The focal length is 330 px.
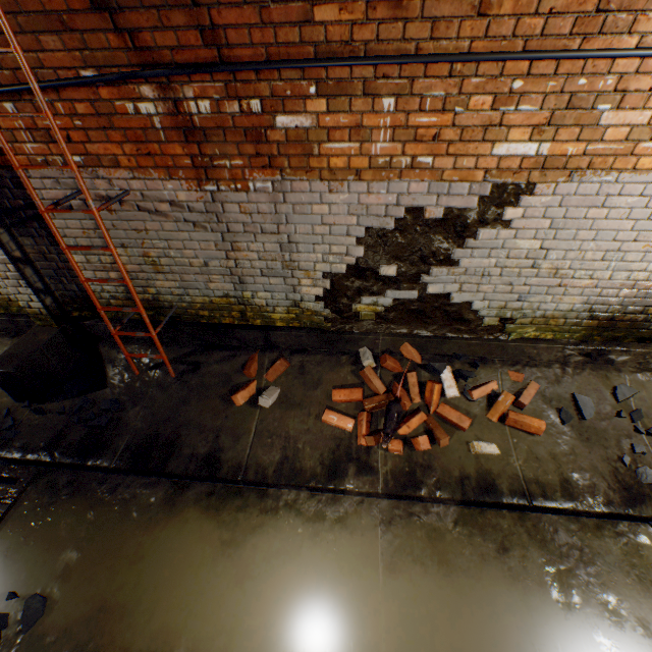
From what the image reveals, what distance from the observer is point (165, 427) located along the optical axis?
3.35 m

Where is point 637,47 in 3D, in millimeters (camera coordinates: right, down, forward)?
(1812, -1623, 1898)

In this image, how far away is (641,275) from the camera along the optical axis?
113 inches

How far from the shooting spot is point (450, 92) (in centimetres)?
213

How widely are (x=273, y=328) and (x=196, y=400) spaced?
3.73ft

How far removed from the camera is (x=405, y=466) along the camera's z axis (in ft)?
9.84

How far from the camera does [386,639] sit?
2221mm

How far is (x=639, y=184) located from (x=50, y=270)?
5395 millimetres

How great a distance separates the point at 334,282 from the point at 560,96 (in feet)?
6.89

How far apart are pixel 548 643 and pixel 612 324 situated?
2.75 metres

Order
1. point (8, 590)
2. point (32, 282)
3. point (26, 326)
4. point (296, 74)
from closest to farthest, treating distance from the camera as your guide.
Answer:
1. point (296, 74)
2. point (8, 590)
3. point (32, 282)
4. point (26, 326)

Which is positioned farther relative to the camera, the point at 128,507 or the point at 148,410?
the point at 148,410

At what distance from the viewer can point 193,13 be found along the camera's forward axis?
77.1 inches

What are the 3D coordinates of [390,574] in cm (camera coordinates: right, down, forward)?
(50, 190, 250)

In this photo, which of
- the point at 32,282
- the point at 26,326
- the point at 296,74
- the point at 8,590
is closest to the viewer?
the point at 296,74

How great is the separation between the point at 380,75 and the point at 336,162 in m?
0.60

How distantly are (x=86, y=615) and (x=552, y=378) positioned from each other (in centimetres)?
448

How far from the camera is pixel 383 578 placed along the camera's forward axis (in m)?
2.48

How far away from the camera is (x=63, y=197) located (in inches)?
115

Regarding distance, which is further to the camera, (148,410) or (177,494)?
(148,410)

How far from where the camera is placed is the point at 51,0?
197 centimetres

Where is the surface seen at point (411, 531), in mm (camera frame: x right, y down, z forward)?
(708, 1710, 2715)

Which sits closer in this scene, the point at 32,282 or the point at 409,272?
the point at 409,272
